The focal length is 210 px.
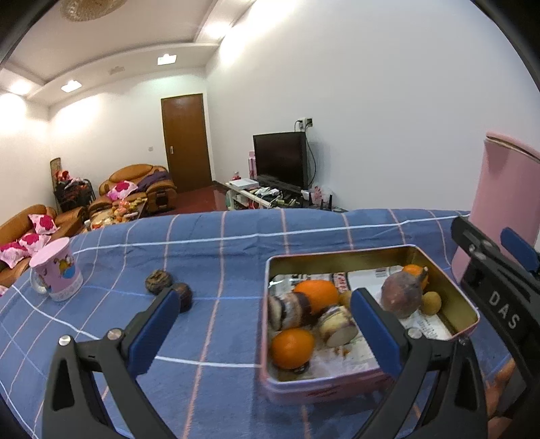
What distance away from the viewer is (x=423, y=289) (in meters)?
0.194

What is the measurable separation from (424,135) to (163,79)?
4510mm

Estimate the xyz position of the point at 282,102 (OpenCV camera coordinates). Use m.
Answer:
(0.174, -1.196, 1.652)

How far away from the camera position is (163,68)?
2.850m

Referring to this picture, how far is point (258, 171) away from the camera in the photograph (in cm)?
207.6

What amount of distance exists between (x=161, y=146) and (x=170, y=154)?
10.66 inches

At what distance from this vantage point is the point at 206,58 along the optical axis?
2.903 metres

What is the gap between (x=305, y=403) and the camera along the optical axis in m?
0.114

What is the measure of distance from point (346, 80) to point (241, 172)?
2075 mm

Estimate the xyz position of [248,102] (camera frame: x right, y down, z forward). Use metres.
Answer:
(-0.190, -1.591, 2.199)

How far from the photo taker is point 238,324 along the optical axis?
0.659 ft

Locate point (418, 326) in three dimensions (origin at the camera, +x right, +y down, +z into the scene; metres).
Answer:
(0.164, 0.101, 0.156)

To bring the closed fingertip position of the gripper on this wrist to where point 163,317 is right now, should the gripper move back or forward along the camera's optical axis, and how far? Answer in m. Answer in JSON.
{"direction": "back", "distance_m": 0.048}

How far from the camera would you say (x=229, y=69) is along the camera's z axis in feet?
7.836

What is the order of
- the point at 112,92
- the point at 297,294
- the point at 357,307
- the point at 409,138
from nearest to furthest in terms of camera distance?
the point at 357,307, the point at 297,294, the point at 409,138, the point at 112,92

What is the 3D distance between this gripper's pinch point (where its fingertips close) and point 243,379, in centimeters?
9.3

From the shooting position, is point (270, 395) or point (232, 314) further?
point (232, 314)

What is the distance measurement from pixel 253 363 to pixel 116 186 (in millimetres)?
3645

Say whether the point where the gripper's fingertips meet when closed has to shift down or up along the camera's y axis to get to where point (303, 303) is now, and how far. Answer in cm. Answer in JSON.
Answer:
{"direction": "down", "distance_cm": 2.6}

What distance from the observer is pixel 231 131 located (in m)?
2.920

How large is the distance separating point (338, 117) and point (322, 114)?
0.520 ft

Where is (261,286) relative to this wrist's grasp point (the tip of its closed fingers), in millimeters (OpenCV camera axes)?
(-3, 35, 123)

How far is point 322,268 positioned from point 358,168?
1.177 metres

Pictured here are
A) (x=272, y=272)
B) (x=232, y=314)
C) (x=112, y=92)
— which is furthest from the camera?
(x=112, y=92)

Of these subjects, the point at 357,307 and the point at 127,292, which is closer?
the point at 357,307

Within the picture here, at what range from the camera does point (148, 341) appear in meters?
0.066

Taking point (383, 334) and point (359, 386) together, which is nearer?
point (383, 334)
